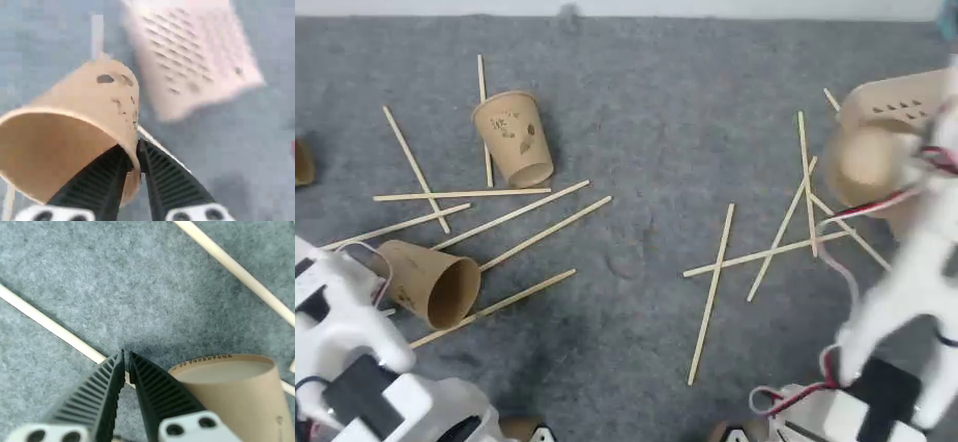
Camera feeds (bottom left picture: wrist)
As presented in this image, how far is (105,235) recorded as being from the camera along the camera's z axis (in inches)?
4.39

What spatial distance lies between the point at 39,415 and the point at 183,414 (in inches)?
3.87

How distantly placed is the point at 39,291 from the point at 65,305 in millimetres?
16

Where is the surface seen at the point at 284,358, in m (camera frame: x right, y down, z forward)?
(0.088, 0.017, 0.134)

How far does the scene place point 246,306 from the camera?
12.5 centimetres

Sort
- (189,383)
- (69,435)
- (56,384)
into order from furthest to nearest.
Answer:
(56,384) → (189,383) → (69,435)

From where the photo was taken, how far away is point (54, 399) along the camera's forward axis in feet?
0.42

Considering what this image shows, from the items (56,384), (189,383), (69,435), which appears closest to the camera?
(69,435)

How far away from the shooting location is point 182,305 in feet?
0.40

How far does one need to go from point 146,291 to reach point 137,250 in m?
0.02

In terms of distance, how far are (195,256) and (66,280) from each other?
0.240 ft

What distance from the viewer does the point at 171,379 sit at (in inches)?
3.79

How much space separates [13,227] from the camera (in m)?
0.11

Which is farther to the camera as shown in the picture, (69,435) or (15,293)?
(15,293)

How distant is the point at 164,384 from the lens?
0.09 metres

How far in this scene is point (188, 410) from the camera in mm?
80

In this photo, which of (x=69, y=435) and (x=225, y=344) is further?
(x=225, y=344)

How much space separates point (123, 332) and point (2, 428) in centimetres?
9.9

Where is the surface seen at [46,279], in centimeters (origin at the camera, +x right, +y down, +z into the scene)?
(-5.5, -2.9, 11.4)

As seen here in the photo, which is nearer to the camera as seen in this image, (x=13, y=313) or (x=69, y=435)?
(x=69, y=435)

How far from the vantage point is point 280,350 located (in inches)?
5.22

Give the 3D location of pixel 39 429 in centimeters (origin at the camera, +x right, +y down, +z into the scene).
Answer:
(-3.5, 3.1, 6.7)

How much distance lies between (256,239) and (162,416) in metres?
0.11
